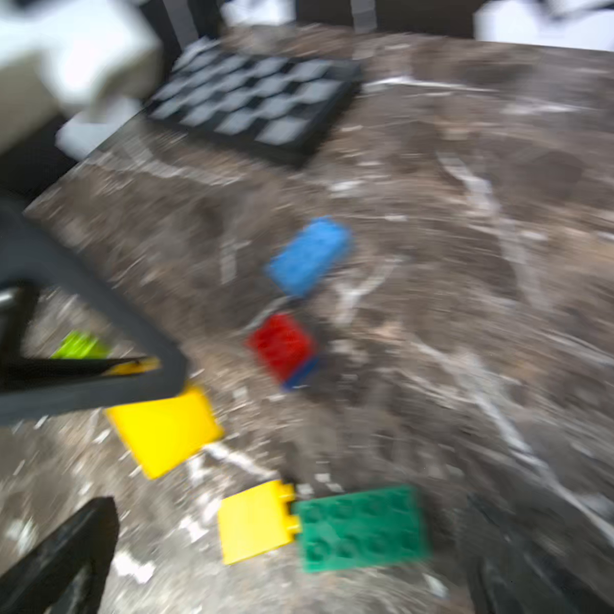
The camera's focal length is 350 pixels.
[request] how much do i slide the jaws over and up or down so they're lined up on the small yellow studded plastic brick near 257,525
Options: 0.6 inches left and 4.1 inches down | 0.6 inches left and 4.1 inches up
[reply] 0.6 inches left and 4.1 inches down
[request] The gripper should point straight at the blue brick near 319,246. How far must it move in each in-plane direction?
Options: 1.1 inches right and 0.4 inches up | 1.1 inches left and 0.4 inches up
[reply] 1.1 inches right and 0.4 inches up
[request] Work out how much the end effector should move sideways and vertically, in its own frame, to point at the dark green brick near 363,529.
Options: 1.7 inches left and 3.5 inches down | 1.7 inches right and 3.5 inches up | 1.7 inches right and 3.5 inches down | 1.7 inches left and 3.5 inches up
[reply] 1.7 inches right and 3.5 inches down
